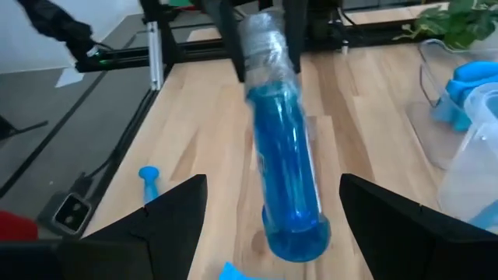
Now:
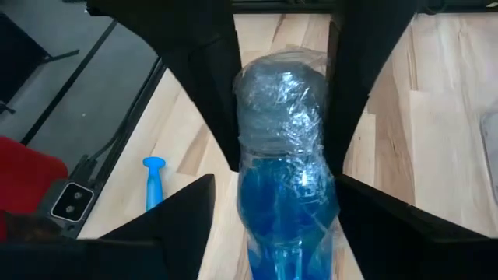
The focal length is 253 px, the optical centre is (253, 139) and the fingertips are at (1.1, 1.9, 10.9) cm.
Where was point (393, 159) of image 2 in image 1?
[350, 144]
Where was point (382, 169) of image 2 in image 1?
[343, 153]
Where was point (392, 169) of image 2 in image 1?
[351, 151]
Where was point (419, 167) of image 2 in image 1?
[371, 147]
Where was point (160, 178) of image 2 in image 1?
[156, 184]
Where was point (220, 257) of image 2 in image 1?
[217, 243]
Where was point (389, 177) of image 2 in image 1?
[350, 157]
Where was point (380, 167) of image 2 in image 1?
[341, 151]
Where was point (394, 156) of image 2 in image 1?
[351, 142]
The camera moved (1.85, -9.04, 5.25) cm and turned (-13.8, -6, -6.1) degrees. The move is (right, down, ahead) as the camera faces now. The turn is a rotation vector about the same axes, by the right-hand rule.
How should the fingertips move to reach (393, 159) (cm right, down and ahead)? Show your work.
In image 1: (350, 144)
Lens distortion: small
Corrected for the turn = (350, 144) rotated by (13.8, 6, 6.1) degrees = (386, 94)
Parallax in y = 94 - 159 = -65 px
Pixels from centre = 94 - 139 = -45 px
Depth = (focal length * move down - pixels from centre * move ahead) / parallax = (253 * (-9.04) - (-45) * 5.25) / (-65) = (-2287.12 - (-236.25)) / (-65) = -2050.87 / (-65) = 31.6 cm
Right of the camera = (x - centre x) * depth / focal length = (393 - 253) * 31.6 / 253 = 17.5 cm
Down from the camera = (y - centre y) * depth / focal length = (159 - 139) * 31.6 / 253 = 2.5 cm
Offset = (right, down, depth) - fingertips = (17.5, 2.5, 31.6) - (1.1, 1.9, 10.9) = (16.4, 0.6, 20.7) cm
Between the fingers? no
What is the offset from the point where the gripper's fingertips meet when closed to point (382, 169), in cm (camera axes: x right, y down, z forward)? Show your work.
In image 1: (343, 153)
Lens distortion: small
Corrected for the turn = (343, 153) rotated by (13.8, 6, 6.1) degrees = (377, 102)
Parallax in y = 102 - 169 = -67 px
Pixels from centre = 102 - 139 = -37 px
Depth = (focal length * move down - pixels from centre * move ahead) / parallax = (253 * (-9.04) - (-37) * 5.25) / (-67) = (-2287.12 - (-194.25)) / (-67) = -2092.87 / (-67) = 31.2 cm
Right of the camera = (x - centre x) * depth / focal length = (382 - 253) * 31.2 / 253 = 15.9 cm
Down from the camera = (y - centre y) * depth / focal length = (169 - 139) * 31.2 / 253 = 3.7 cm
Offset = (right, down, depth) - fingertips = (15.9, 3.7, 31.2) - (1.1, 1.9, 10.9) = (14.8, 1.8, 20.3) cm
Between the fingers? no
